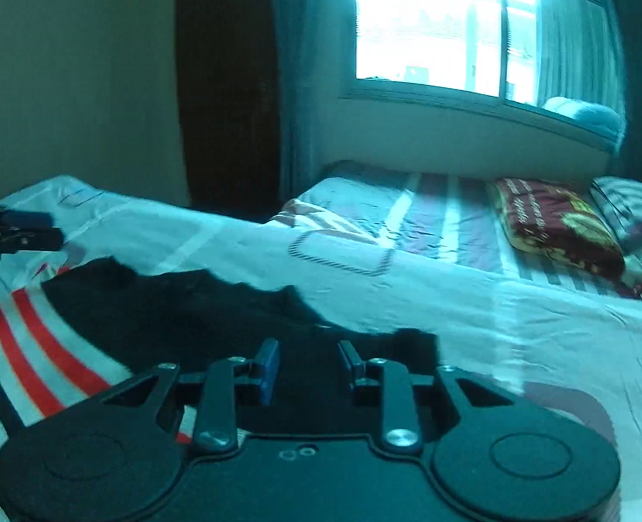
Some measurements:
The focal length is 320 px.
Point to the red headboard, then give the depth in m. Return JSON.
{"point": null, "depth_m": null}
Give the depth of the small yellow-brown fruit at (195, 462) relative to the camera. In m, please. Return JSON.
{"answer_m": null}
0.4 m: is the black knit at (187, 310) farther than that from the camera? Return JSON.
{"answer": false}
